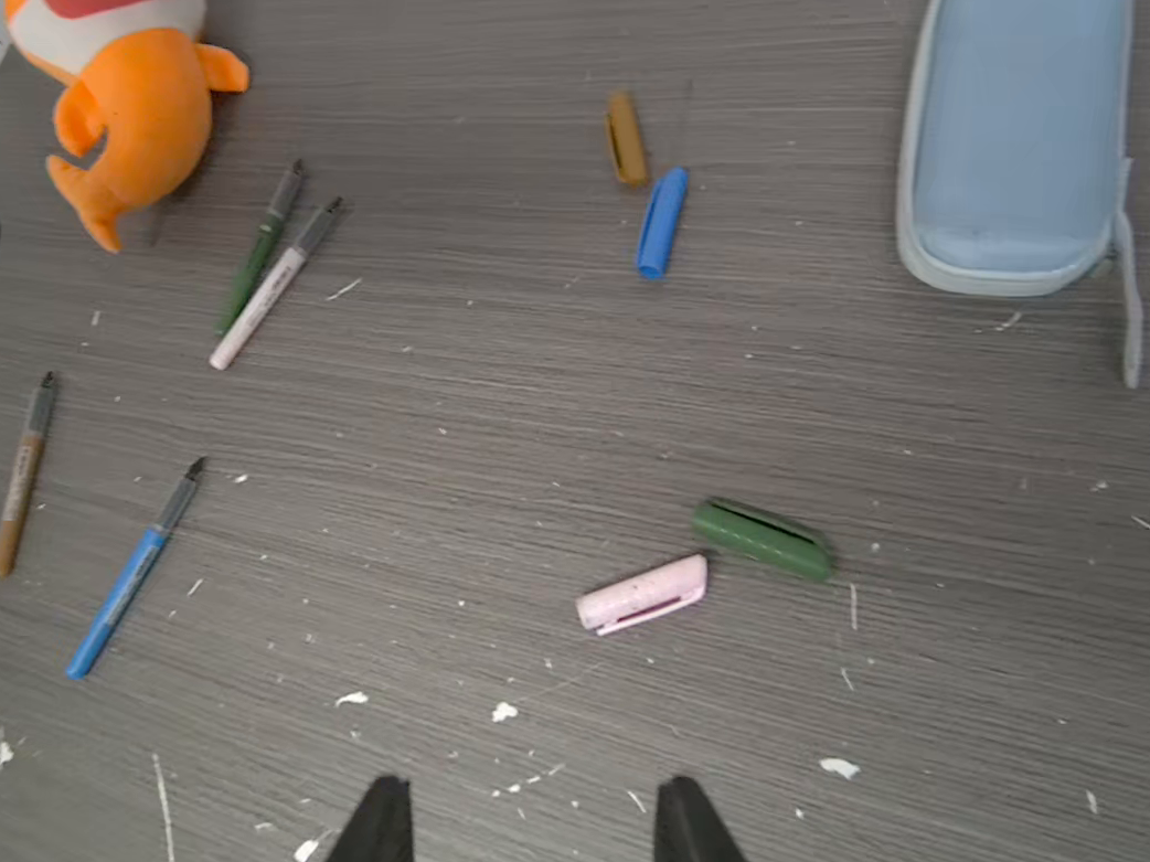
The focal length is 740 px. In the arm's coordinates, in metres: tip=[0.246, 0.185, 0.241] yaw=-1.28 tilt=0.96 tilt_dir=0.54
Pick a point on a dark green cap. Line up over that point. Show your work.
Dark green cap: pixel (764, 541)
Where the gripper would land: (722, 780)
Gap right in the image ≈ 0.027 m
Gap up in the image ≈ 0.085 m
Image right, in the arm's axes = (cos(yaw), sin(yaw)) = (cos(-1.28), sin(-1.28)) = (0.287, -0.958)
Image up, in the arm's axes = (-sin(yaw), cos(yaw)) = (0.958, 0.287)
Move = gap right × image right + gap up × image up = 0.027 × (0.287, -0.958) + 0.085 × (0.958, 0.287) = (0.089, -0.001) m
Target = tip + move = (0.246, 0.185) + (0.089, -0.001) = (0.335, 0.184) m
Distance to move = √(0.089² + (-0.001)²) = 0.089 m
Lined up before moving (within 0.02 m)? 0.089 ≥ 0.02, so no
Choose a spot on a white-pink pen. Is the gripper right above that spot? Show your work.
White-pink pen: pixel (276, 284)
Where the gripper would land: (722, 780)
Gap right in the image ≈ -0.234 m
Gap up in the image ≈ 0.253 m
Image right, in the arm's axes = (cos(yaw), sin(yaw)) = (cos(-1.28), sin(-1.28)) = (0.287, -0.958)
Image up, in the arm's axes = (-sin(yaw), cos(yaw)) = (0.958, 0.287)
Move = gap right × image right + gap up × image up = -0.234 × (0.287, -0.958) + 0.253 × (0.958, 0.287) = (0.175, 0.297) m
Target = tip + move = (0.246, 0.185) + (0.175, 0.297) = (0.421, 0.482) m
Distance to move = √(0.175² + 0.297²) = 0.345 m
Lined up (within 0.02 m)? 0.345 ≥ 0.02, so no
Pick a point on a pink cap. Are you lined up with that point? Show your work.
Pink cap: pixel (642, 593)
Where the gripper would land: (722, 780)
Gap right in the image ≈ -0.025 m
Gap up in the image ≈ 0.067 m
Image right, in the arm's axes = (cos(yaw), sin(yaw)) = (cos(-1.28), sin(-1.28)) = (0.287, -0.958)
Image up, in the arm's axes = (-sin(yaw), cos(yaw)) = (0.958, 0.287)
Move = gap right × image right + gap up × image up = -0.025 × (0.287, -0.958) + 0.067 × (0.958, 0.287) = (0.057, 0.043) m
Target = tip + move = (0.246, 0.185) + (0.057, 0.043) = (0.303, 0.228) m
Distance to move = √(0.057² + 0.043²) = 0.071 m
Lined up (within 0.02 m)? 0.071 ≥ 0.02, so no
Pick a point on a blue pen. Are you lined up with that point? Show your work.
Blue pen: pixel (138, 571)
Where the gripper would land: (722, 780)
Gap right in the image ≈ -0.299 m
Gap up in the image ≈ 0.097 m
Image right, in the arm's axes = (cos(yaw), sin(yaw)) = (cos(-1.28), sin(-1.28)) = (0.287, -0.958)
Image up, in the arm's axes = (-sin(yaw), cos(yaw)) = (0.958, 0.287)
Move = gap right × image right + gap up × image up = -0.299 × (0.287, -0.958) + 0.097 × (0.958, 0.287) = (0.007, 0.314) m
Target = tip + move = (0.246, 0.185) + (0.007, 0.314) = (0.253, 0.499) m
Distance to move = √(0.007² + 0.314²) = 0.314 m
Lined up (within 0.02 m)? 0.314 ≥ 0.02, so no
